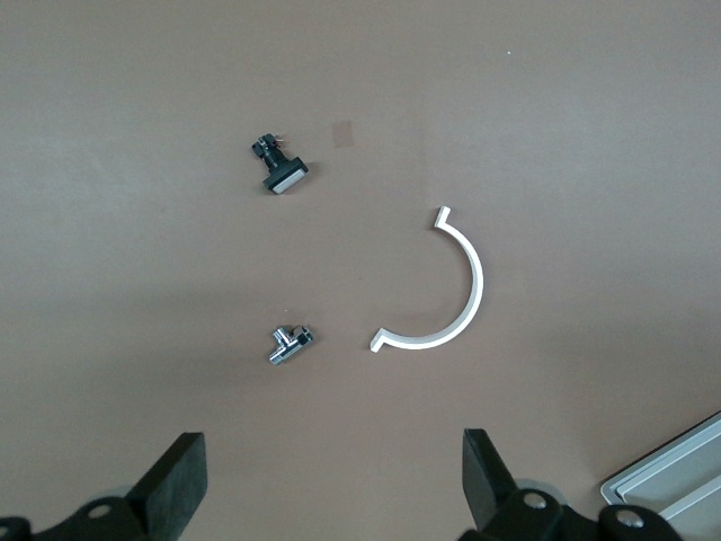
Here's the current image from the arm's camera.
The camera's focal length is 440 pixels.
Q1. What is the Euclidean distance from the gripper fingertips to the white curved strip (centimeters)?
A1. 36.8 cm

